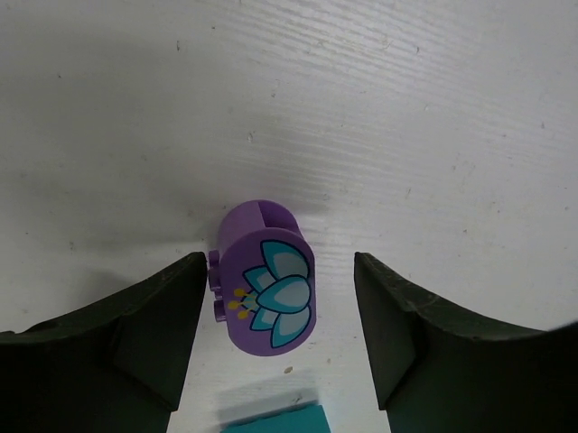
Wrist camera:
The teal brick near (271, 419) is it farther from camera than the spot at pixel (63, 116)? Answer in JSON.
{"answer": true}
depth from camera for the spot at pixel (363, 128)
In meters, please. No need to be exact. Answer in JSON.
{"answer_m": 0.16}
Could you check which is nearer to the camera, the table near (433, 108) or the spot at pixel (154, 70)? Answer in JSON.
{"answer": "spot at pixel (154, 70)"}
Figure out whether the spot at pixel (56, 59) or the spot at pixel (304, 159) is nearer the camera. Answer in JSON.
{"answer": "spot at pixel (56, 59)"}
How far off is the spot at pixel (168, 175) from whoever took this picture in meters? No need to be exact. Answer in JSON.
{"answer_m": 0.15}
